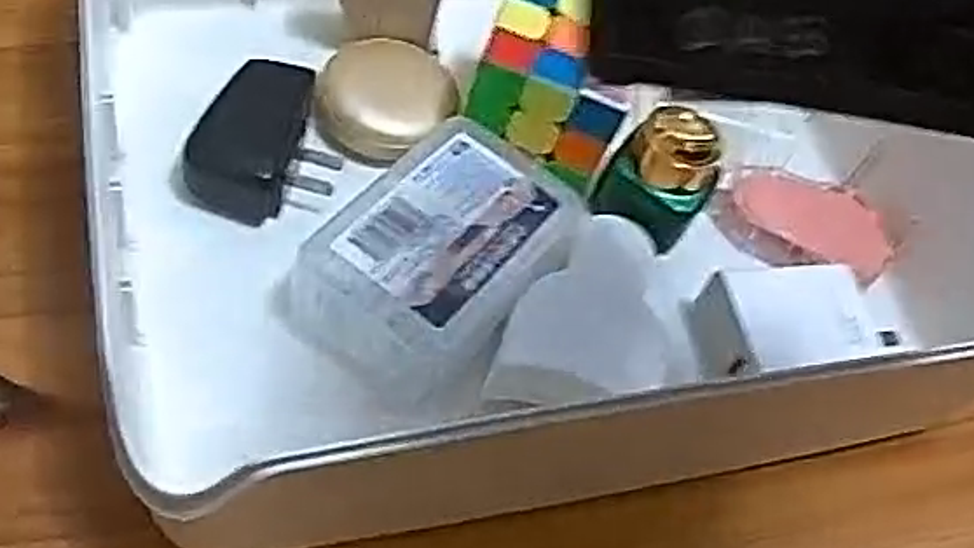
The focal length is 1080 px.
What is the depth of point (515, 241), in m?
0.335
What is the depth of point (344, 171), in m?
0.371
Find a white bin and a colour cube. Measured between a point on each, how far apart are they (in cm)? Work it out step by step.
White bin: at (175, 278), depth ~ 33.3 cm
Colour cube: at (535, 96), depth ~ 35.4 cm
Difference across the image ~ 13.1 cm
Depth difference = 35.4 - 33.3 = 2.1 cm
Straight-line distance = sqrt(difference across the image**2 + depth difference**2) = sqrt(13.1**2 + 2.1**2) = 13.3 cm
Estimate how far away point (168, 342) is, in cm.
32.1
